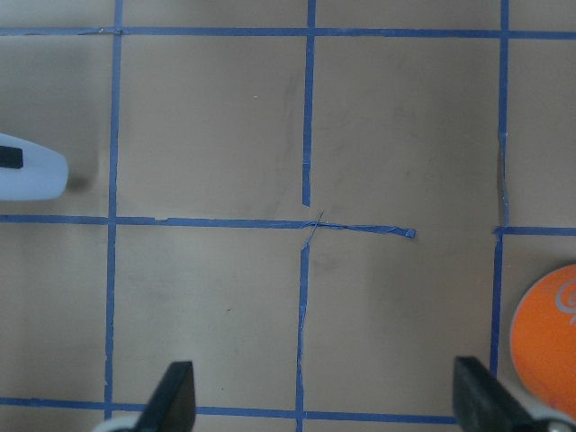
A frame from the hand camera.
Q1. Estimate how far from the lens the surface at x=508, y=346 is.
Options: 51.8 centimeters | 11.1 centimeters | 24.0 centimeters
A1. 51.8 centimeters

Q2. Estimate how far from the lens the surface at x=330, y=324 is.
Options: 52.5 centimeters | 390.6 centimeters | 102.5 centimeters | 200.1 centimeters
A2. 52.5 centimeters

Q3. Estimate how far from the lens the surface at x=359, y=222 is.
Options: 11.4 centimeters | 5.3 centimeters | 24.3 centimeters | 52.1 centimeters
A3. 52.1 centimeters

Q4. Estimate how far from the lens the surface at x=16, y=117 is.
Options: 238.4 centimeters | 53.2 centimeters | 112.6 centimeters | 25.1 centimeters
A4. 53.2 centimeters

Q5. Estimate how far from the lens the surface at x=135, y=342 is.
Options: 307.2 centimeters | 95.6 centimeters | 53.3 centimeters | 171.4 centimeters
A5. 53.3 centimeters

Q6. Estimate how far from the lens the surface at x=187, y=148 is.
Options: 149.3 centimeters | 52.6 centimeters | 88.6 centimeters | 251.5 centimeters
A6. 52.6 centimeters

